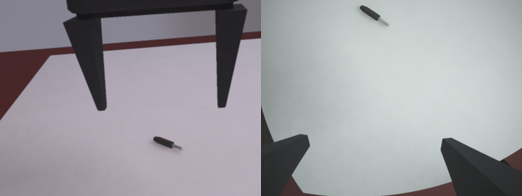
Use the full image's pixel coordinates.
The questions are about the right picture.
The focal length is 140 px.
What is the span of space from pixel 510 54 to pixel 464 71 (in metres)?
0.114

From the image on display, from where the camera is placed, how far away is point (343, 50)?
0.570ft

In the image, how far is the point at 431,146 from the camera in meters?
0.205

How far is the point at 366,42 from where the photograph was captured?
0.564 ft

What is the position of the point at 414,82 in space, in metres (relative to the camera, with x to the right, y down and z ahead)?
(0.031, -0.021, 0.184)

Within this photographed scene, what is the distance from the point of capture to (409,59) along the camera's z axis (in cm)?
17.8

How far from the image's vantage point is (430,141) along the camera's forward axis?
0.203 meters

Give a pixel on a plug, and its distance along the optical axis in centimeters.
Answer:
(373,14), 15.6 centimeters

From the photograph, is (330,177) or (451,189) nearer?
(330,177)

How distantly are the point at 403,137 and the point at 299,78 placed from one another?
0.185 metres

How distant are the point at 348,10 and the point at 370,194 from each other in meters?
0.323

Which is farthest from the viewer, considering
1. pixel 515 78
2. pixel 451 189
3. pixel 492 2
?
pixel 451 189

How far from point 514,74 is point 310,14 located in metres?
0.368

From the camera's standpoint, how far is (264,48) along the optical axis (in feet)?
0.544

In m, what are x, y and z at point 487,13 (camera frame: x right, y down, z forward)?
(0.165, -0.139, 0.161)

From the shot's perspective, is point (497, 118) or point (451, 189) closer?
point (497, 118)

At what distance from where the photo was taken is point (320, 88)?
0.603 feet

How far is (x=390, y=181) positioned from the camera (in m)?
0.220
